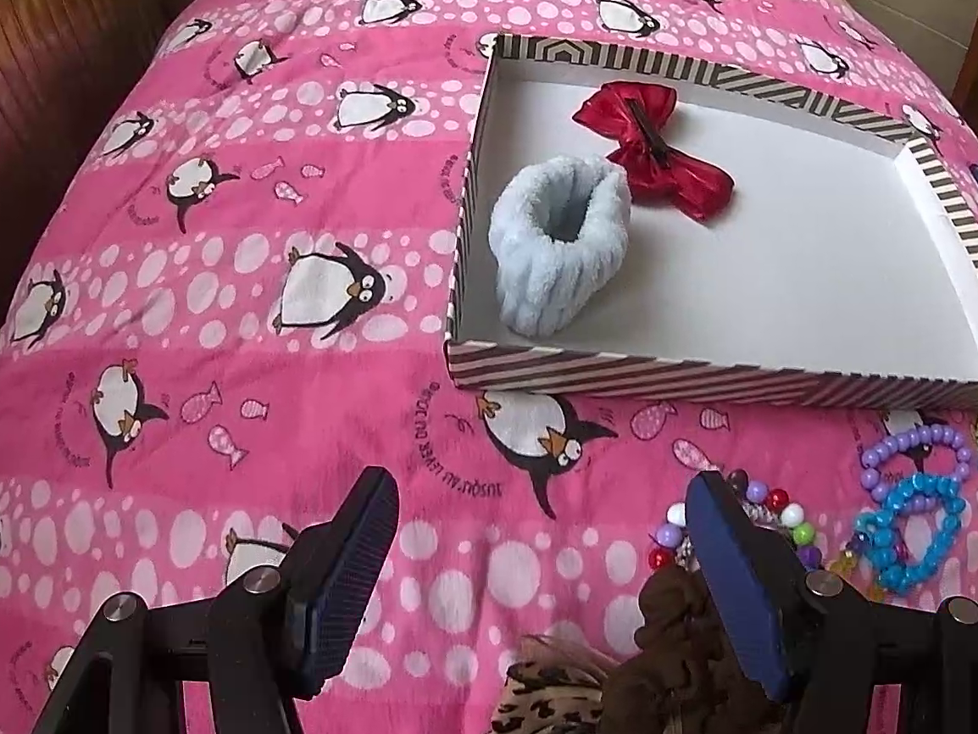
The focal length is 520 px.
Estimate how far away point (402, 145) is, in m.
0.274
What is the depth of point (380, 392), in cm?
20.1
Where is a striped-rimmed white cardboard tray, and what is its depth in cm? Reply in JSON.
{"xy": [478, 364], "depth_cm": 18.6}
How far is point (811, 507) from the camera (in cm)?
19.8
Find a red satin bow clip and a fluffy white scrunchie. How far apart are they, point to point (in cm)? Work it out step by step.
Red satin bow clip: pixel (629, 115), depth ≈ 27.6 cm
Fluffy white scrunchie: pixel (563, 214), depth ≈ 21.4 cm
Gap across the image ≈ 8.9 cm
Depth gap = 27.6 − 21.4 = 6.2 cm
Total distance = √(gap across the image² + depth gap²) = √(8.9² + 6.2²) = 10.8 cm
